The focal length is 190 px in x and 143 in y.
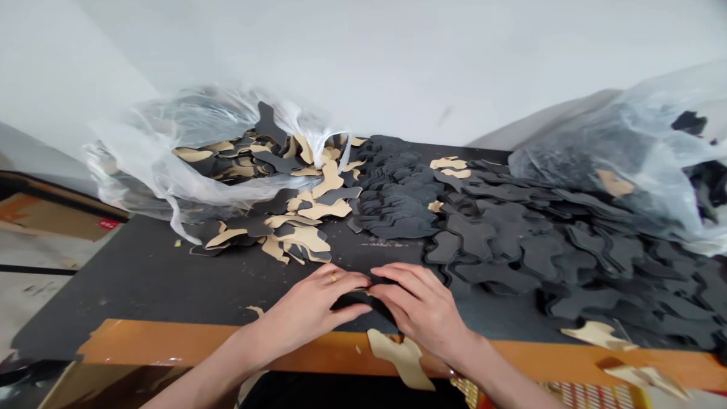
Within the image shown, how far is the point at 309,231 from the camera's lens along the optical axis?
12.19 inches

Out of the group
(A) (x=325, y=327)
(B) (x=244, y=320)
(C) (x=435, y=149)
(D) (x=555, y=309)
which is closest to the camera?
(A) (x=325, y=327)

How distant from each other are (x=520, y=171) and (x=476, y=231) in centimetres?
30.0

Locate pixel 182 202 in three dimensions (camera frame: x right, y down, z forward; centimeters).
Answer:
(-26.6, -0.4, 27.3)

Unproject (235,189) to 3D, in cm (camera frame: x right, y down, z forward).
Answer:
(-18.6, -2.9, 27.4)

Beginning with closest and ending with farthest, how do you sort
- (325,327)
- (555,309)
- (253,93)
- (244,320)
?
(325,327)
(244,320)
(555,309)
(253,93)

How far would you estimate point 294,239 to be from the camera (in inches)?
11.26

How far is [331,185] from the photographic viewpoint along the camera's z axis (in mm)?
344

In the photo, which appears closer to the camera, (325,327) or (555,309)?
(325,327)

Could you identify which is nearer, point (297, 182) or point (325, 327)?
point (325, 327)

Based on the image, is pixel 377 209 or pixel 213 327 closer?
pixel 213 327

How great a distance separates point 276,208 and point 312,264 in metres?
0.145

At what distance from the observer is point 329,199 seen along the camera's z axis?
0.349 m

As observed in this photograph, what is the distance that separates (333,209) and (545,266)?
0.327 meters

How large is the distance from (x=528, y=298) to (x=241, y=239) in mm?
465

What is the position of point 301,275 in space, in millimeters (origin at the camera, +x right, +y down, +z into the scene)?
(-96, 142, 286)

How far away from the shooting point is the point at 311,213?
1.046 ft

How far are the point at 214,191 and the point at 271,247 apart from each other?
12.8cm

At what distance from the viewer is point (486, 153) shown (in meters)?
0.549

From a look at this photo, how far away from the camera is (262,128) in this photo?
0.350 m

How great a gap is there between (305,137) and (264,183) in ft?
0.427

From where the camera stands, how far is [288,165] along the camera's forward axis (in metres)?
0.354

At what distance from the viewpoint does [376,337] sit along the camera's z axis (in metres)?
0.245
